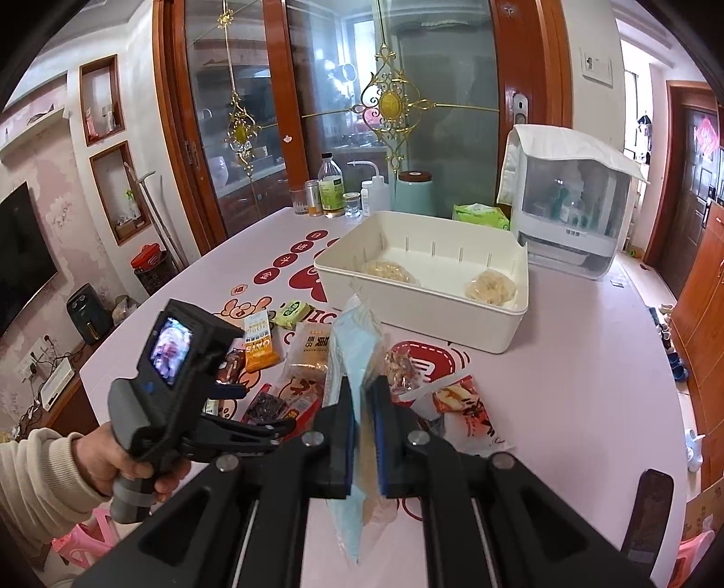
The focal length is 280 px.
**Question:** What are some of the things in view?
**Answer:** Snack packets, bottles, a phone, a table, glass doors

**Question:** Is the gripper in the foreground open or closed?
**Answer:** Nearly closed, on a package

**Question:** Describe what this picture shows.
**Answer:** A gripper holds a light blue and clear package over a pink table with snack packets and a white bin, while a hand at the left holds another gripper device with a small screen.

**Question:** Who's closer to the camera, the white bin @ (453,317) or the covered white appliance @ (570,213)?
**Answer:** white bin

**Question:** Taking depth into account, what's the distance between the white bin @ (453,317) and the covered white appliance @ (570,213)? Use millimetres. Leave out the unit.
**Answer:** 361

